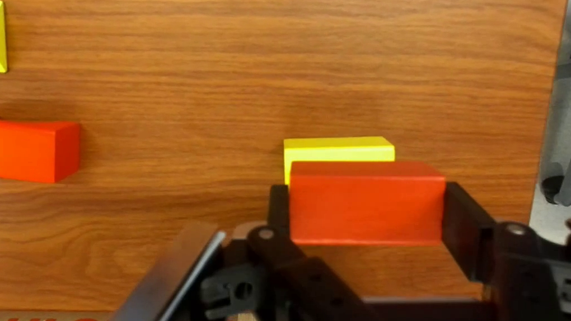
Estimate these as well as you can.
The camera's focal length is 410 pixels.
[INFO] farther item, pixel x=235, y=20 vs the orange block at x=367, y=212: pixel x=235, y=20
[INFO] the yellow block at x=339, y=151 observed depth: 21.9 cm
[INFO] which farther pixel x=89, y=303 or pixel x=139, y=50: pixel x=89, y=303
[INFO] point-to-point distance the yellow block at x=339, y=151–pixel x=60, y=10: 17.5 cm
